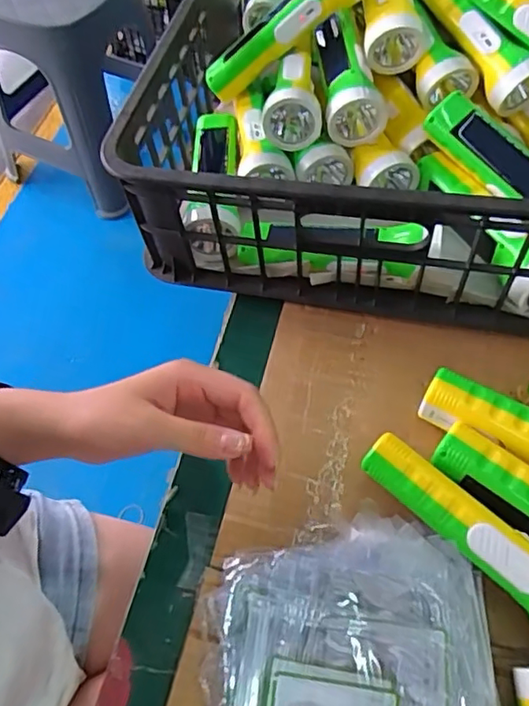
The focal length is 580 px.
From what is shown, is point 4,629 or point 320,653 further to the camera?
point 4,629

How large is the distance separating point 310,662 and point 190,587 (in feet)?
0.305

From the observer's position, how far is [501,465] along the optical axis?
387 millimetres

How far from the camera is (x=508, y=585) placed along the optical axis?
354 mm

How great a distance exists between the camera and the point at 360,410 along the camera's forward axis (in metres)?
0.457

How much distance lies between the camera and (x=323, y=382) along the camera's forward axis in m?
0.470

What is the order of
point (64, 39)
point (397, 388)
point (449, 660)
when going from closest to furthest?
1. point (449, 660)
2. point (397, 388)
3. point (64, 39)

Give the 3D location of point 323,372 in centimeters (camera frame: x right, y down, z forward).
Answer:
(4.8, 1.5, 47.5)

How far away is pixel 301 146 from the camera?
528mm

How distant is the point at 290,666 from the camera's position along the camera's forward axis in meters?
0.357

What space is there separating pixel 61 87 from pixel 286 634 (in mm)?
1276

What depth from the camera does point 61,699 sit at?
17.99 inches

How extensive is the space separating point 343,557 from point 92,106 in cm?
122.8

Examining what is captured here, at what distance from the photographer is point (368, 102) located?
498 mm

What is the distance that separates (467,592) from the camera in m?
0.357

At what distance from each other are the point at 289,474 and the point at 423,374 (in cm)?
13.4

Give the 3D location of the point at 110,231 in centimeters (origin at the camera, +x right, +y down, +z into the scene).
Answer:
(-40.6, -32.1, 151.3)

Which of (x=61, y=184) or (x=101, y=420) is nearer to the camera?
(x=101, y=420)

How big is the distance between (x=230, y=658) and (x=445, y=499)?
0.165 meters

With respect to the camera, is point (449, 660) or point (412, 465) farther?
point (412, 465)

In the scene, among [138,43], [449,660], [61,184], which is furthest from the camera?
[138,43]

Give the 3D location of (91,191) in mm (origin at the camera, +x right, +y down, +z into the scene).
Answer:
(-446, -417, 1474)

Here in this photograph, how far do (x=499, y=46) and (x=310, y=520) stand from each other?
431mm
